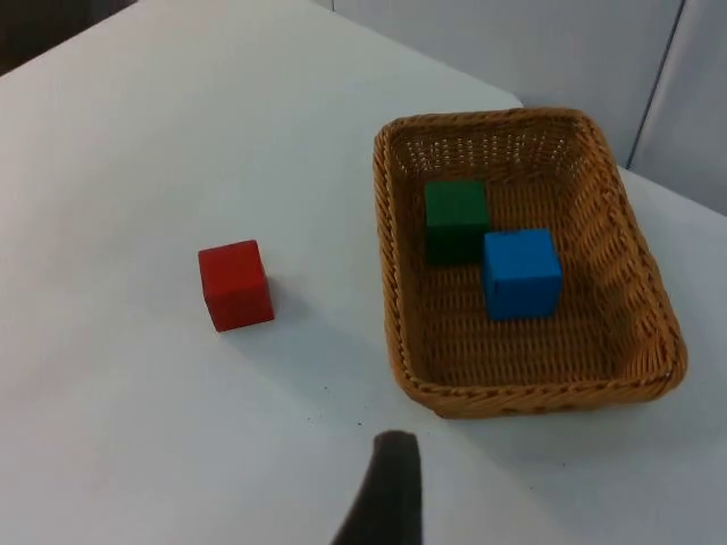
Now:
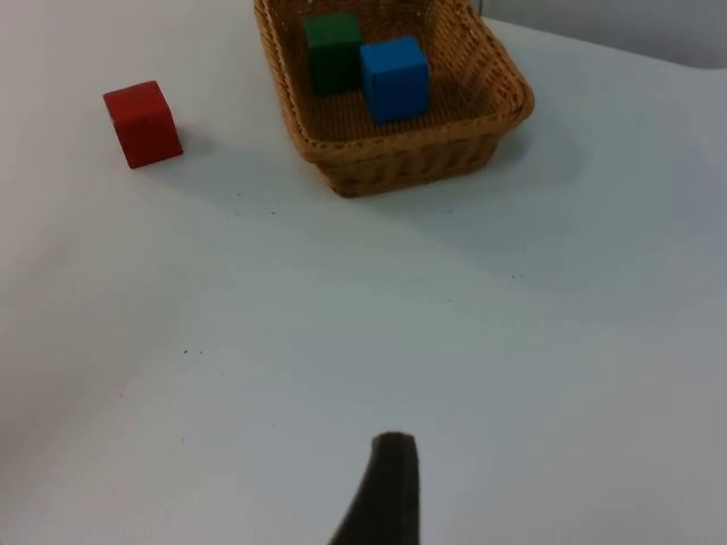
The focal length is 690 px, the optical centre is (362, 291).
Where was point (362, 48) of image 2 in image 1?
[488, 236]
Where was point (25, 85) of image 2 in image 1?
[124, 195]
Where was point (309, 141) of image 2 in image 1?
[411, 378]
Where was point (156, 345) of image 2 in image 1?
out of view
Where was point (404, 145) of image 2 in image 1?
[521, 404]
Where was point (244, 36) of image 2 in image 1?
[359, 161]
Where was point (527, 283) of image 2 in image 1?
out of view
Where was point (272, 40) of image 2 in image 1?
[387, 210]
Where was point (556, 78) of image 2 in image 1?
[711, 280]
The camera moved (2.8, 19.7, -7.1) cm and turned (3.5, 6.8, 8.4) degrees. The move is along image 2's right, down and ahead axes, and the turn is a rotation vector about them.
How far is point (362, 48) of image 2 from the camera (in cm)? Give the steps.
Match in image 1: (488, 236)
Lens distortion: small
Without the rotation = (488, 236) rotated by (-3.5, -6.8, -8.4) degrees = (399, 267)
Parallax in y = 267 - 48 = 219 px
Pixels from centre = 267 - 291 = -24 px
Depth = (focal length · move down - pixels from centre · move ahead) / parallax = (690 · 19.7 - (-24) · (-7.1)) / 219 = (13593 - 170.4) / 219 = 13422.6 / 219 = 61.3 cm
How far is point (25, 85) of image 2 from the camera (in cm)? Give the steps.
Match in image 1: (124, 195)
Lens distortion: small
Without the rotation = (124, 195) rotated by (-3.5, -6.8, -8.4) degrees = (21, 277)
Parallax in y = 277 - 85 = 192 px
Pixels from centre = 277 - 291 = -14 px
Depth = (focal length · move down - pixels from centre · move ahead) / parallax = (690 · 19.7 - (-14) · (-7.1)) / 192 = (13593 - 99.4) / 192 = 13493.6 / 192 = 70.3 cm
